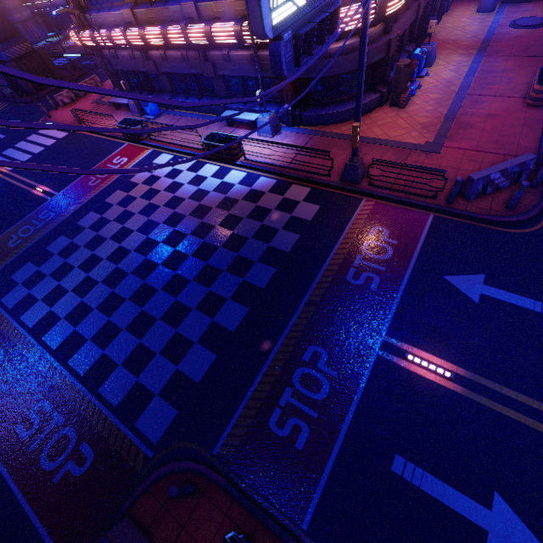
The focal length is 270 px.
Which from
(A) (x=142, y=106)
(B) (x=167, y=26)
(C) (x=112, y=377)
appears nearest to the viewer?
(C) (x=112, y=377)

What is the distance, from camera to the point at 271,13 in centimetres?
454

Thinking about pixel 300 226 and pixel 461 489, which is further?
pixel 300 226

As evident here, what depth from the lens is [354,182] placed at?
11.7m

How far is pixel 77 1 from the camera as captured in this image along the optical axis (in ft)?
57.0

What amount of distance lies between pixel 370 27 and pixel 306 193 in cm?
823

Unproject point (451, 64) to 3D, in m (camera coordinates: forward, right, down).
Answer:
(16.53, 10.98, -12.63)

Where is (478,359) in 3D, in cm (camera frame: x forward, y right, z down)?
(719, 547, 233)

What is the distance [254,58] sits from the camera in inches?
502

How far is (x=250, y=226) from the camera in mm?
11570

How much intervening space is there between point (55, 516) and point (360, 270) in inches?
424

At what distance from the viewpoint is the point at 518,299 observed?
26.0ft

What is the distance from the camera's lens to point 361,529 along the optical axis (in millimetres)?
5711

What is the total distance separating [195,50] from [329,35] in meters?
12.1

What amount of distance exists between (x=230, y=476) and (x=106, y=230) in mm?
11820

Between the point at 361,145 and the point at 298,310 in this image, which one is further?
the point at 361,145

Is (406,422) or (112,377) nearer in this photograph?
(406,422)

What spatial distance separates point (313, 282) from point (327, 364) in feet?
9.20

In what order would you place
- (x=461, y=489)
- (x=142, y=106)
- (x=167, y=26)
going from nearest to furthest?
(x=461, y=489), (x=167, y=26), (x=142, y=106)

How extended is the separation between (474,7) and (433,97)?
15049 mm

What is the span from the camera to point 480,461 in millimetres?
6008

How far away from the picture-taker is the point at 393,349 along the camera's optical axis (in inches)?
303

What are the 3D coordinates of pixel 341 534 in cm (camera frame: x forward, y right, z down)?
(572, 147, 555)
